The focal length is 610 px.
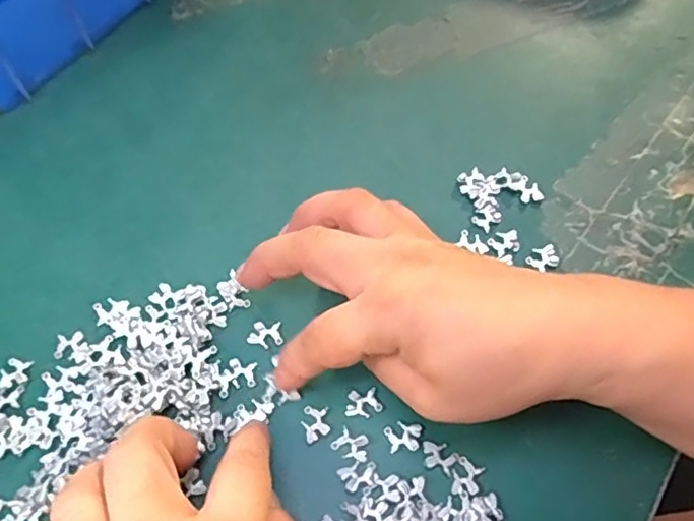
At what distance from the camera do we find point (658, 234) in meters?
0.312

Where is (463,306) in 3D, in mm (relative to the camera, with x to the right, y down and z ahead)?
(42, 17, 220)

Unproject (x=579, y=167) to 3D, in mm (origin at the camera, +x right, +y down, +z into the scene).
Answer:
(125, -50, 331)

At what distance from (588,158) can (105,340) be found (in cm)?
26.5

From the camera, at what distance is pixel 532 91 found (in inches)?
13.89

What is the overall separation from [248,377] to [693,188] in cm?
25.2

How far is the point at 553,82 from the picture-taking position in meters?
0.357

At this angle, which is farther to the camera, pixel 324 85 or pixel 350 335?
pixel 324 85

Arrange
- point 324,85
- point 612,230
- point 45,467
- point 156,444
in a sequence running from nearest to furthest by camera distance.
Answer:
point 156,444 < point 45,467 < point 612,230 < point 324,85

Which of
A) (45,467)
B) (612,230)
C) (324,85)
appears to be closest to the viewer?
(45,467)

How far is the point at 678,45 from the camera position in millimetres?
370

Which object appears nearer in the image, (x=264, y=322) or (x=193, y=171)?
(x=264, y=322)

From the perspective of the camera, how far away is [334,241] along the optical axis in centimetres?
24.6

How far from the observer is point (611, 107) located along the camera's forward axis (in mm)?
347

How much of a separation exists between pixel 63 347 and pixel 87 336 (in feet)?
0.038

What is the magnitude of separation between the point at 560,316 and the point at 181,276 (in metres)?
0.177

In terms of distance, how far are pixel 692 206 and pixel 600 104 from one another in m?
0.076

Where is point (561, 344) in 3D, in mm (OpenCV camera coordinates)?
(77, 30, 221)

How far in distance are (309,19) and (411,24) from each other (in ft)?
0.202

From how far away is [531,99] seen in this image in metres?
0.348

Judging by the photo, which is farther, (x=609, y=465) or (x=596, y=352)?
(x=609, y=465)

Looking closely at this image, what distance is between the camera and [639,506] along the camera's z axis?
10.26 inches

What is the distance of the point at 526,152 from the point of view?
332mm
